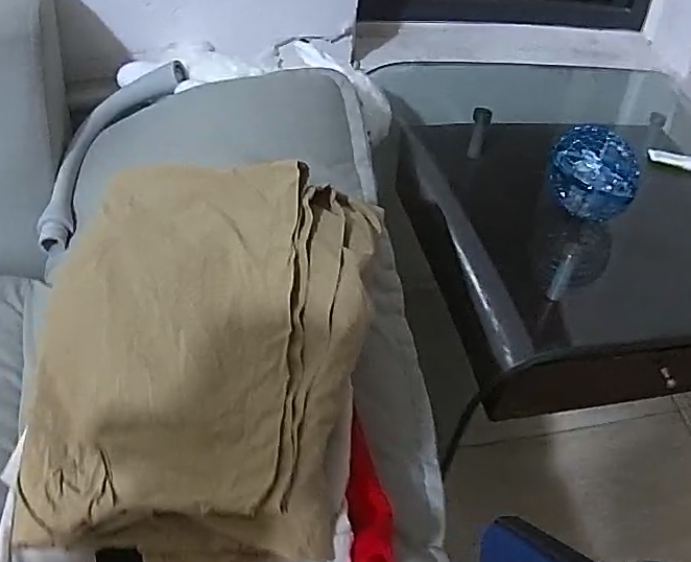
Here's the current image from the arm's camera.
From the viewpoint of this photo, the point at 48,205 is 71.1 centimetres away.
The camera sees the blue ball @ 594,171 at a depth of 73.4 centimetres.
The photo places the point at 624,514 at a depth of 100.1 centimetres.
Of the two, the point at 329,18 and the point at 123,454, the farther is the point at 329,18.
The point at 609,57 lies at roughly 97.9 centimetres from the camera.
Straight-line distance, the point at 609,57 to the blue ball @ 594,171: 33.1 centimetres.
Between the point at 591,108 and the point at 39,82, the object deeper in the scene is the point at 591,108.
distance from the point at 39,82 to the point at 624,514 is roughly 90.2 centimetres
